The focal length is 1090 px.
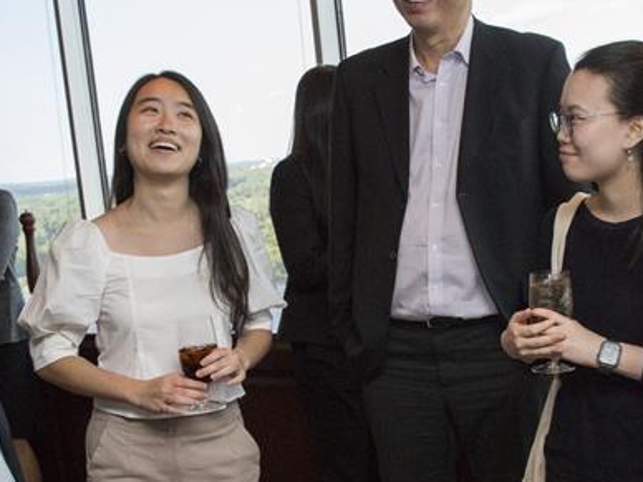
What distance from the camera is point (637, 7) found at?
4569mm

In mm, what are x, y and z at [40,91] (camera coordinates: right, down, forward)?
(-1826, -960, 7263)

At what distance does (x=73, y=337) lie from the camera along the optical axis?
2.46 metres

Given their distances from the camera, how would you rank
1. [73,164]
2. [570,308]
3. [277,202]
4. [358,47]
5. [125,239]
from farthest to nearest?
1. [73,164]
2. [358,47]
3. [277,202]
4. [125,239]
5. [570,308]

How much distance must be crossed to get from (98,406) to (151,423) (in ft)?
0.46

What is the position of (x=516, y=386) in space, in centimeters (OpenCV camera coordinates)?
(47, 35, 260)

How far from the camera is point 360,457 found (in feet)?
11.4

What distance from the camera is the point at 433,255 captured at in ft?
8.60

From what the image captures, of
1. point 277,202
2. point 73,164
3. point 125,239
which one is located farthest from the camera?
point 73,164

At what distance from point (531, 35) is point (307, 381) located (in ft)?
4.64

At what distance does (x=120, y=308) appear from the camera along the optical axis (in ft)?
7.98

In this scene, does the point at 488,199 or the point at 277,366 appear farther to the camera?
the point at 277,366

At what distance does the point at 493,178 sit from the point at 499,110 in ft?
0.54

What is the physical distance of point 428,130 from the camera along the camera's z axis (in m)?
2.70

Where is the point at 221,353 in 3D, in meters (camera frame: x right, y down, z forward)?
(-0.21, 0.23, 2.25)

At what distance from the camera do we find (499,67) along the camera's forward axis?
8.66ft

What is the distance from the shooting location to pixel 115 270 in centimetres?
244

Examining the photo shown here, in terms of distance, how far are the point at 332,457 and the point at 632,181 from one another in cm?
171

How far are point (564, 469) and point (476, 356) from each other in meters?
0.49

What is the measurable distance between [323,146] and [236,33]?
305 centimetres

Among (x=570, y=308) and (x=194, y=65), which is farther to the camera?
(x=194, y=65)

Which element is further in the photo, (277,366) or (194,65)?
(194,65)

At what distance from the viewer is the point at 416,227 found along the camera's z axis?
8.72ft
